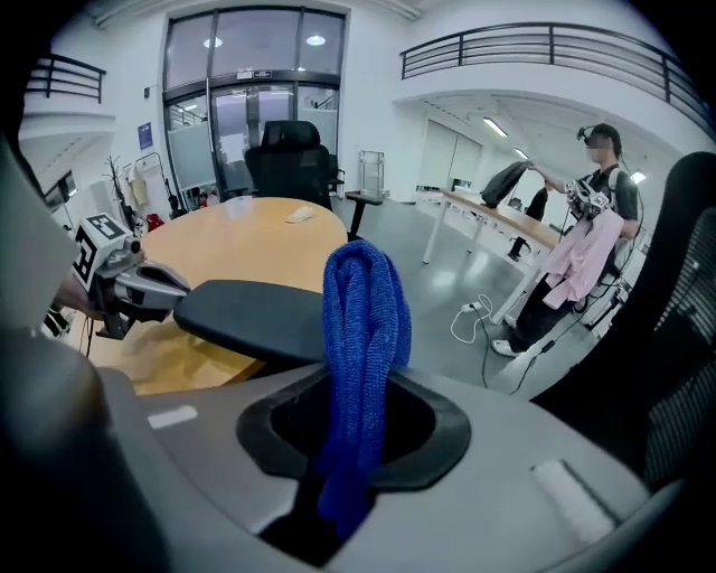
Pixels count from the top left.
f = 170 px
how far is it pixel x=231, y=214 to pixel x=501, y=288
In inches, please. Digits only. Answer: 94.8
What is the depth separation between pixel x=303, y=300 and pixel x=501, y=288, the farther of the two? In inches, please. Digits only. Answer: 55.2
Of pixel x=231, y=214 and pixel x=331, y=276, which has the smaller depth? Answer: pixel x=331, y=276
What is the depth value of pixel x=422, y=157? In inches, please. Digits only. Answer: 151.0
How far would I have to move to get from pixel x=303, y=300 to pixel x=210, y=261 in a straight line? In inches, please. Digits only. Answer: 13.8
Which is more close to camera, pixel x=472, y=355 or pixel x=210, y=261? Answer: pixel x=210, y=261
